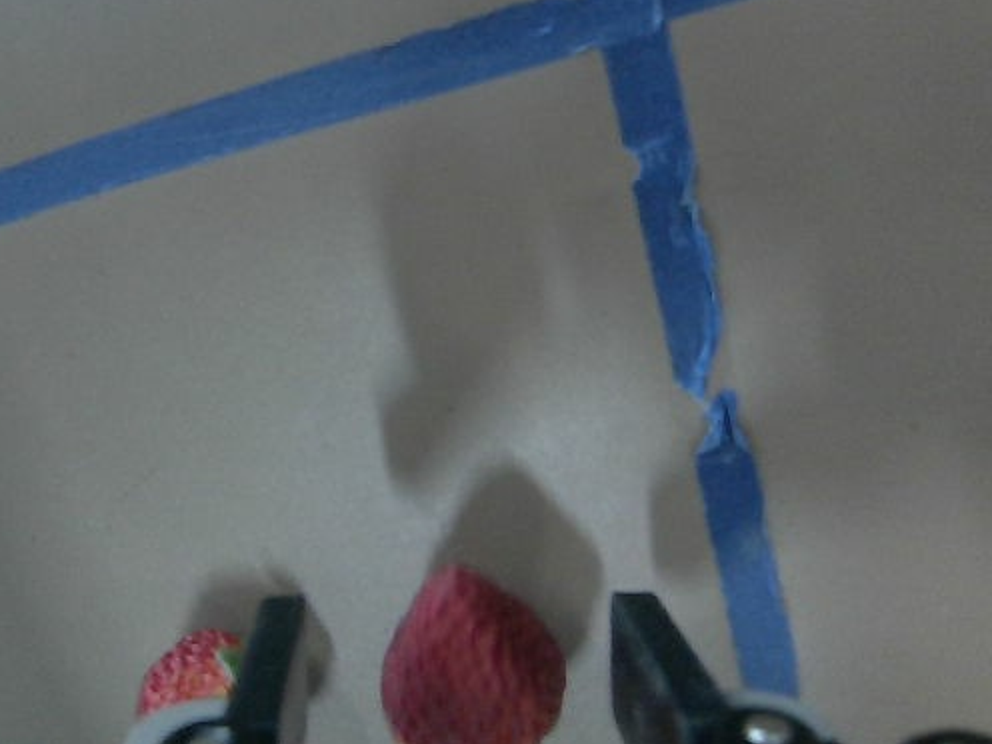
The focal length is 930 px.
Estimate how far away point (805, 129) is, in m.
0.14
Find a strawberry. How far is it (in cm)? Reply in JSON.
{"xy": [475, 667], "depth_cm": 14.8}
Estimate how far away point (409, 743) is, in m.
0.16
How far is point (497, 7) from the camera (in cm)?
14.4
